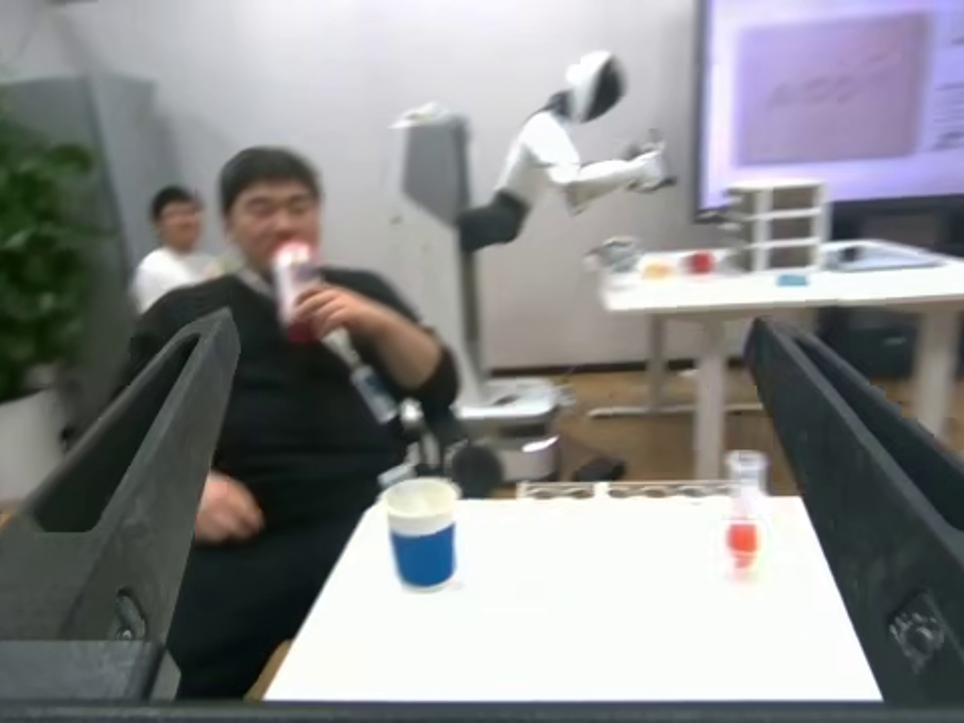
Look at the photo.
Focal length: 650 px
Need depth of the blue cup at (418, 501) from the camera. 25.5 inches.
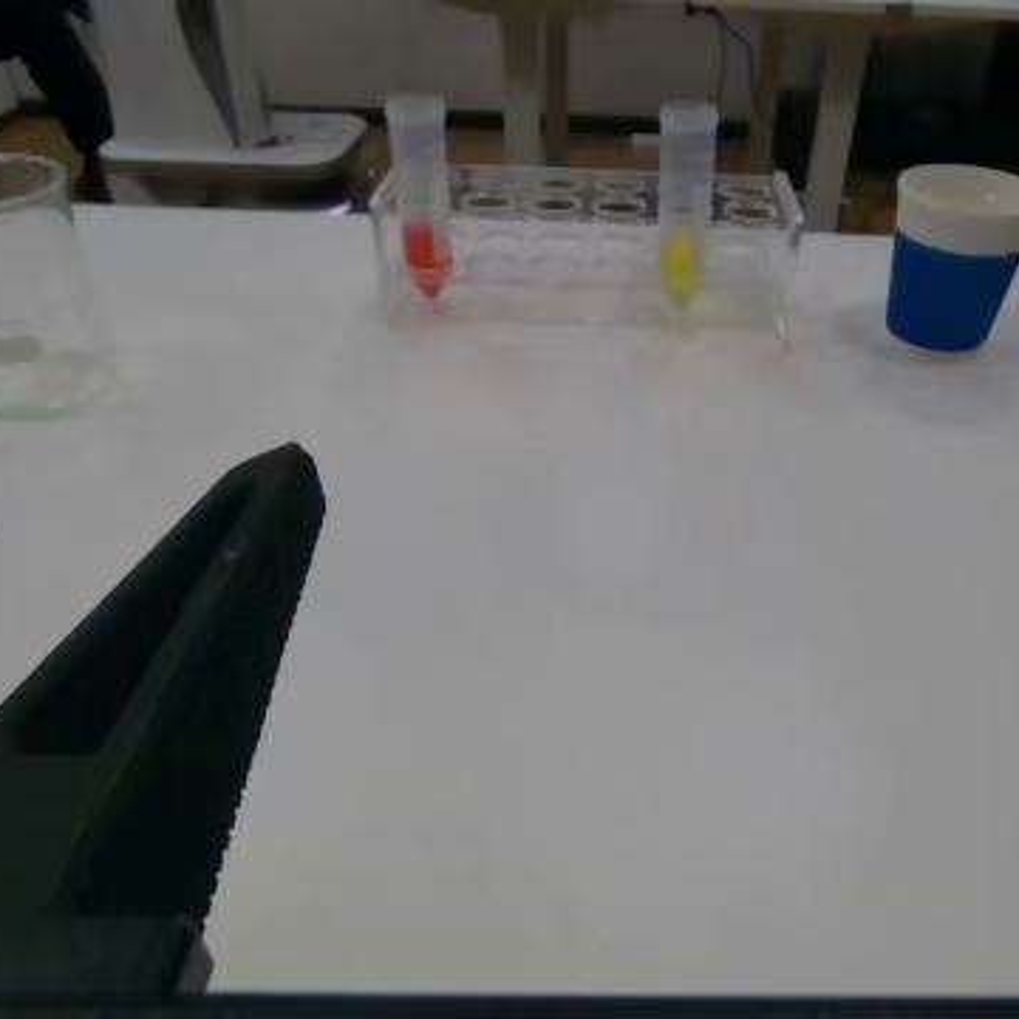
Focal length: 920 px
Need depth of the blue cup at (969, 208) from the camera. 18.4 inches.
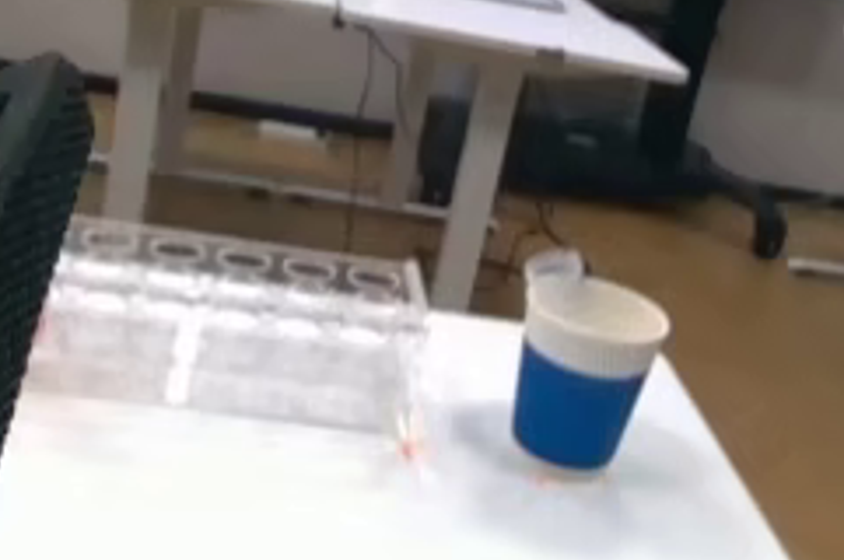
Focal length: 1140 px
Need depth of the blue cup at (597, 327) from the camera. 25.3 inches.
